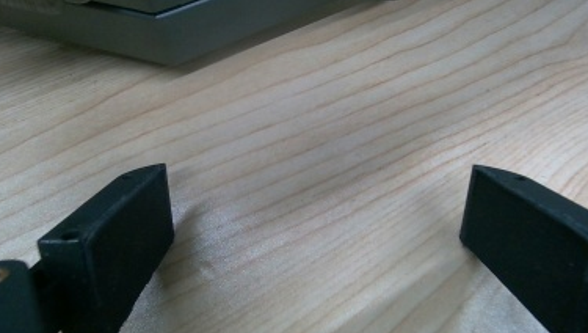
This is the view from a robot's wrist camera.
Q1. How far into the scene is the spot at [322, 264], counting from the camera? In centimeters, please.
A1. 12

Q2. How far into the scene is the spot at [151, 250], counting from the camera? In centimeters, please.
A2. 9

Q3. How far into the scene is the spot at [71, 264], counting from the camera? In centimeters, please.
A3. 6

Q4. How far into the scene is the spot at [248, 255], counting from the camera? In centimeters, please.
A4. 12

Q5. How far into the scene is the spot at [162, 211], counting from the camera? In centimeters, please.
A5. 9

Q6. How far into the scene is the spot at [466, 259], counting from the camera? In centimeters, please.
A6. 12

